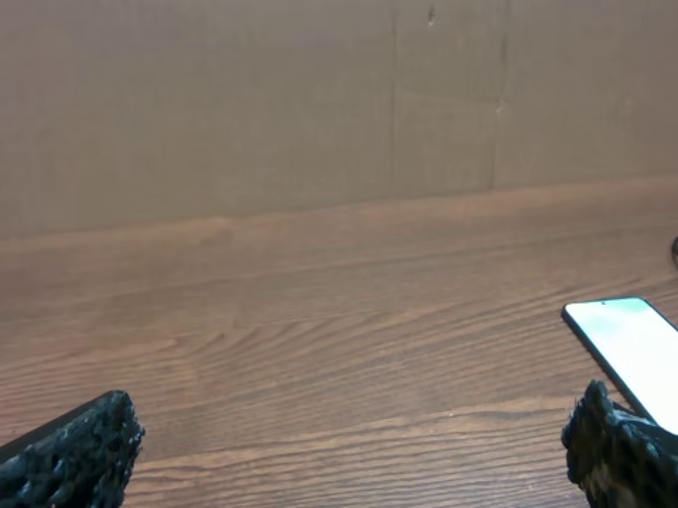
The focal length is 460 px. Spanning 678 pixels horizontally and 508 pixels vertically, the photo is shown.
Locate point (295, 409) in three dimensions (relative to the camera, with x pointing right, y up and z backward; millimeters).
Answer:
(-30, -108, -320)

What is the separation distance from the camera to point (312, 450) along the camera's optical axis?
0.948 ft

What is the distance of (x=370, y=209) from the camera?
611 millimetres

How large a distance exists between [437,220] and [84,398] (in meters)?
0.41

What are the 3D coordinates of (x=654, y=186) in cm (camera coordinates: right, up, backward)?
(44.9, 9.5, -62.6)

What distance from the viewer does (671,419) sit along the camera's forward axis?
280 millimetres

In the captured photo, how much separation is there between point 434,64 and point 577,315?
358mm

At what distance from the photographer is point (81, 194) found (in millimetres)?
589

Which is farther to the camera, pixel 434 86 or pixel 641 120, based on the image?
pixel 641 120

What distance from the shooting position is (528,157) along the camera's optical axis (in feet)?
2.10

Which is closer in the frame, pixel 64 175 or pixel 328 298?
pixel 328 298

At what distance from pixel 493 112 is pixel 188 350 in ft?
1.58

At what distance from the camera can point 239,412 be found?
0.32 m

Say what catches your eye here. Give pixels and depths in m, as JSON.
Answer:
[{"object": "plain brown wall", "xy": [191, 100], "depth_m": 0.556}]

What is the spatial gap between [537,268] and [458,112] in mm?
251

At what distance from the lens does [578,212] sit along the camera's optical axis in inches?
22.46

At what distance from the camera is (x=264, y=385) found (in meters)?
0.34
